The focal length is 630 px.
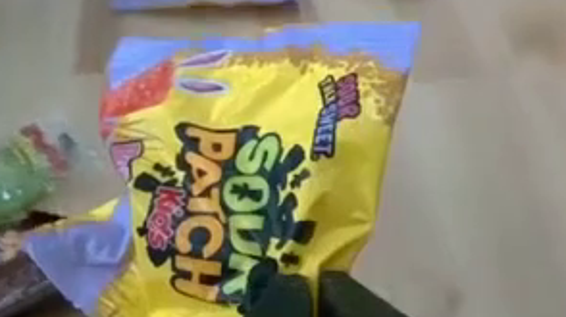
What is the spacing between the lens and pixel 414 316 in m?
0.181

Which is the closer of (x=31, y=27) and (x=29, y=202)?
(x=29, y=202)

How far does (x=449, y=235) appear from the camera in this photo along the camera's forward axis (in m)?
0.197

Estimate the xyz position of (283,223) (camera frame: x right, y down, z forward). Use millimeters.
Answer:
(0, 12, 110)

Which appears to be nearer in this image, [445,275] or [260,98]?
[260,98]

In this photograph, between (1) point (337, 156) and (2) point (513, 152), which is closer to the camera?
(1) point (337, 156)

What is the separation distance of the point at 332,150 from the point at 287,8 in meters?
0.167

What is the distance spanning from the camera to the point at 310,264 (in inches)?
4.21

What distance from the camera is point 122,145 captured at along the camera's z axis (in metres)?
0.127

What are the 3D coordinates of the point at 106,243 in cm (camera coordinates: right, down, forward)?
(-3.6, 1.8, 12.7)

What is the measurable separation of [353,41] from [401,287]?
0.301 ft

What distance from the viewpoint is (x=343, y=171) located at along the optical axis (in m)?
0.110

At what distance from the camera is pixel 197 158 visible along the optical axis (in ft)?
0.395

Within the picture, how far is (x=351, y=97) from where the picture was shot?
0.114 meters

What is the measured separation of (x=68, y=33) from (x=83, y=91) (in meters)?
0.035

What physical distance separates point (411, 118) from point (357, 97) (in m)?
0.119

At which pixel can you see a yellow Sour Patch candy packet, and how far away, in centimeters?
[233,183], 11.7 centimeters

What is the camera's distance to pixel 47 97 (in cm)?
23.4
